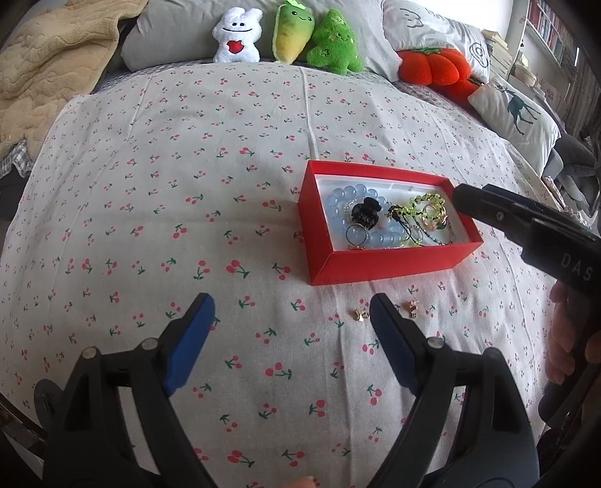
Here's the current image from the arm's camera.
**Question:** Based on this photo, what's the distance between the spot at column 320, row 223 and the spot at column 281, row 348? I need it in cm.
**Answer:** 9.6

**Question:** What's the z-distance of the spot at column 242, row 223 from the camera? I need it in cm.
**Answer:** 20.6

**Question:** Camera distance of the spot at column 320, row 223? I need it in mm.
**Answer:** 167

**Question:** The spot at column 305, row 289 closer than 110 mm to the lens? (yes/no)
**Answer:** no

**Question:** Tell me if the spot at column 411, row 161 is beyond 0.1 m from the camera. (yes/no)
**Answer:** yes

